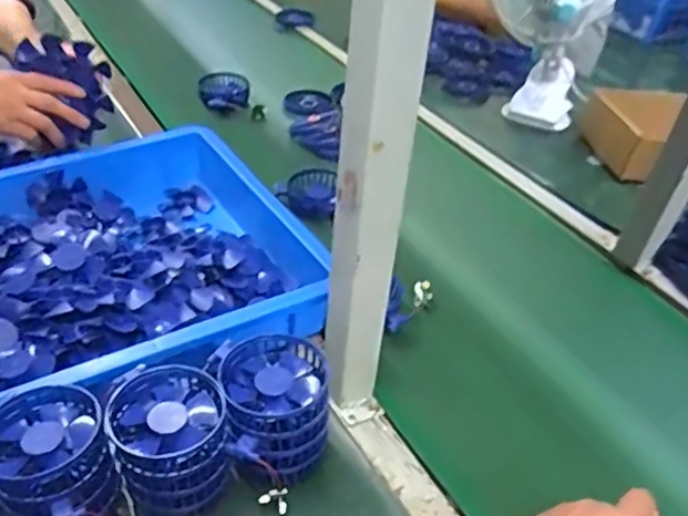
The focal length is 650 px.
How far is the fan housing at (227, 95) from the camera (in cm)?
111.9
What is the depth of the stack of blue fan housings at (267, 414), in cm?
55.7
